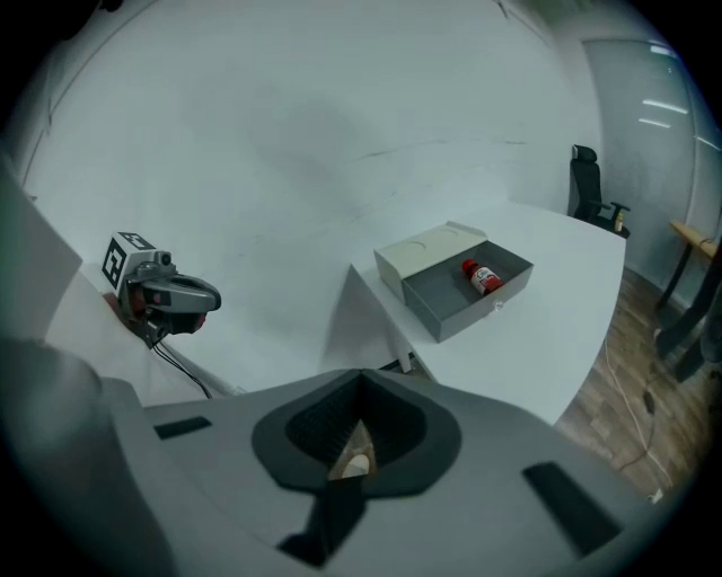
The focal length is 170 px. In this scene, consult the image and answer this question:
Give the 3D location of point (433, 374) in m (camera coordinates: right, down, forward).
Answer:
(0.101, 0.125, 0.215)

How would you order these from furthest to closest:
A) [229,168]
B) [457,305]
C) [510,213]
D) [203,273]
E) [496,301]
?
1. [510,213]
2. [203,273]
3. [229,168]
4. [457,305]
5. [496,301]

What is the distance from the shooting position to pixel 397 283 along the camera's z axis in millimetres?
333

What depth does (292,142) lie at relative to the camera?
0.352 metres

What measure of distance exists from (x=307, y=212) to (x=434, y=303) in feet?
1.352

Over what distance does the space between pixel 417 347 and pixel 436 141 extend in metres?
0.640

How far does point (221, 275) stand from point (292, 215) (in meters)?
0.297

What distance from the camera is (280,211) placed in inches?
16.88

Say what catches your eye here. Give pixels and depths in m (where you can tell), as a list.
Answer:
- small red-capped bottle (482, 275): 0.280 m
- open grey box (452, 310)

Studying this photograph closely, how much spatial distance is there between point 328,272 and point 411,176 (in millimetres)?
420

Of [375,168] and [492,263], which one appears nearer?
[492,263]

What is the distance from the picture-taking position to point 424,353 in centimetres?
24.5

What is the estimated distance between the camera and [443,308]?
300 millimetres

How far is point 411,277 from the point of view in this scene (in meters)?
0.339

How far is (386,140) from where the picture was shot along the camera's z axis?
0.413 m

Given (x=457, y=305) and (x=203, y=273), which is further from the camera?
(x=203, y=273)

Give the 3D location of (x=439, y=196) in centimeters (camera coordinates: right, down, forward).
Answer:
(28.2, -32.9, 54.8)

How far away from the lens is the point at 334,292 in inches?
23.85
